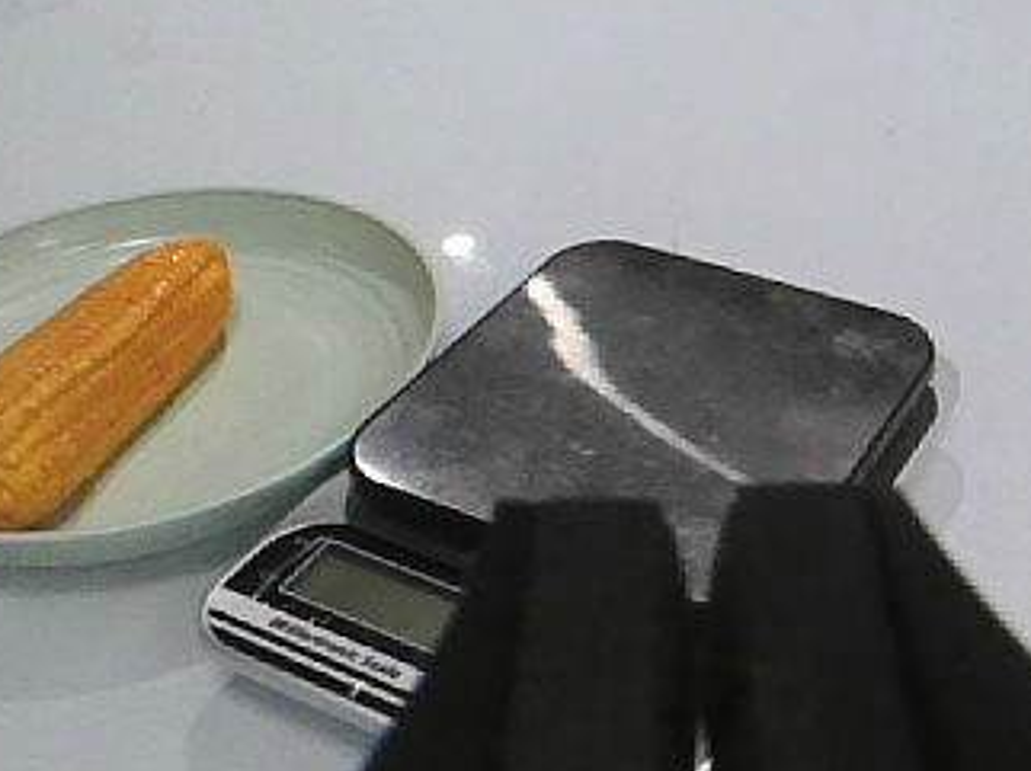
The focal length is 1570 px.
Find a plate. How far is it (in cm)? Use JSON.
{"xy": [331, 327], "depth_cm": 55.2}
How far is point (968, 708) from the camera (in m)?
0.079
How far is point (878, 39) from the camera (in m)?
0.779
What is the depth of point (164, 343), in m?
0.504
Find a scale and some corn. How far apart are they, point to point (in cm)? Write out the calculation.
Scale: at (638, 375), depth ≈ 46.9 cm
Corn: at (33, 427), depth ≈ 45.5 cm
Gap across the image ≈ 17.4 cm
Depth gap = 46.9 - 45.5 = 1.4 cm
Total distance = sqrt(gap across the image^2 + depth gap^2) = sqrt(17.4^2 + 1.4^2) = 17.5 cm
